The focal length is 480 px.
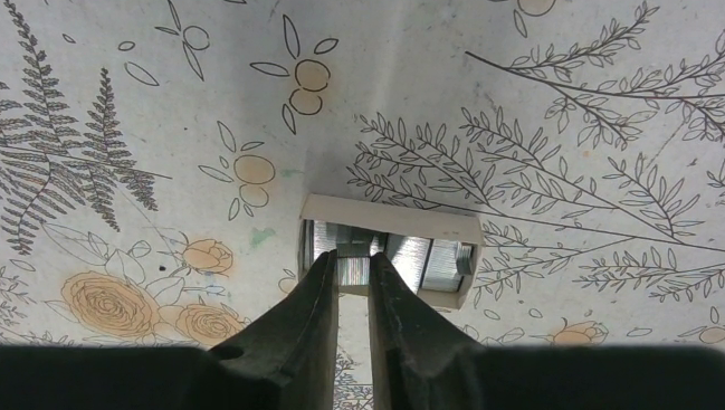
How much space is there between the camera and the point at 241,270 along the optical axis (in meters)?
0.176

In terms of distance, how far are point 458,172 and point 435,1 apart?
49mm

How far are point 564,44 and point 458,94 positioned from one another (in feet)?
0.092

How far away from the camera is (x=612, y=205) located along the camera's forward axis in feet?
0.478

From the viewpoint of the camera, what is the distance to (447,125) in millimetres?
135

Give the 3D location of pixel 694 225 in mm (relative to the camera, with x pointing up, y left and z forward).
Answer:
(-6, -101, 148)

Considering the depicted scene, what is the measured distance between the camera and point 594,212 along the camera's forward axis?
0.148m

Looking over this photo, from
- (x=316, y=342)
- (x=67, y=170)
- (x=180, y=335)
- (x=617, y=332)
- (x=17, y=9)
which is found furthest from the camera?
(x=180, y=335)

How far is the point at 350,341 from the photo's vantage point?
0.195 meters

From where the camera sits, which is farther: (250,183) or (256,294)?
(256,294)

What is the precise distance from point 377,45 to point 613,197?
0.084 m

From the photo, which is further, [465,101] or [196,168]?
[196,168]

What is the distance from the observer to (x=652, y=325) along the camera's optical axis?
176 mm

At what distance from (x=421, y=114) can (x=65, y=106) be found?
105mm

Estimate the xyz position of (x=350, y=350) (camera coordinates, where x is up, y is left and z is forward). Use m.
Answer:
(-0.060, 0.005, 0.199)

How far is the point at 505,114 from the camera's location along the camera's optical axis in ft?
0.431

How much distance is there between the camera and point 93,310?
0.649ft

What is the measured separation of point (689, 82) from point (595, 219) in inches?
1.83

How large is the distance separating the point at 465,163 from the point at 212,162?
0.077 meters

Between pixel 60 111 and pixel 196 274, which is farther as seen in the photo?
pixel 196 274

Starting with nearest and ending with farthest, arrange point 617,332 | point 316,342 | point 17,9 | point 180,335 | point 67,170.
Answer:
point 316,342, point 17,9, point 67,170, point 617,332, point 180,335

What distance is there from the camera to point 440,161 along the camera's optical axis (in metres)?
0.142

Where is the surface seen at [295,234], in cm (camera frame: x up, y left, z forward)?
(-1.0, 2.3, 16.3)
